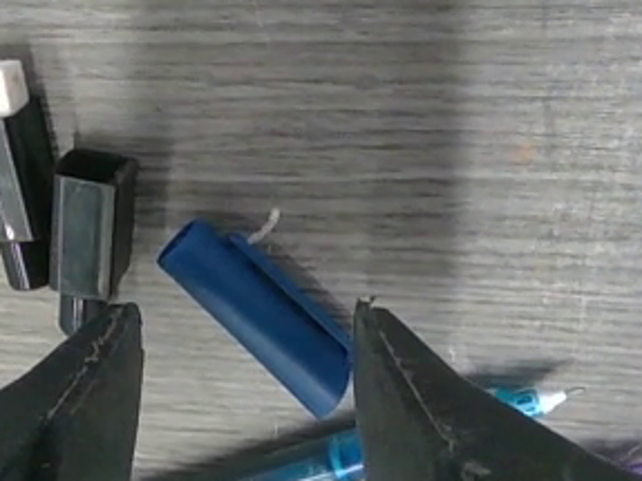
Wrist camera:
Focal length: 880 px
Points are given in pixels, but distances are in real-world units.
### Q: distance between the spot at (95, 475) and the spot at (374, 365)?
38 mm

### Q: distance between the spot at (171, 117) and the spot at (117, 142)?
11 mm

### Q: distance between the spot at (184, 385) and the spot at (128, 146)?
51 mm

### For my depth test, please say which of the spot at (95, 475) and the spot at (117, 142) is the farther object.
the spot at (117, 142)

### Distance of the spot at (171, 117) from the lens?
149 mm

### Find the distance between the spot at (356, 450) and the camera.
169 mm

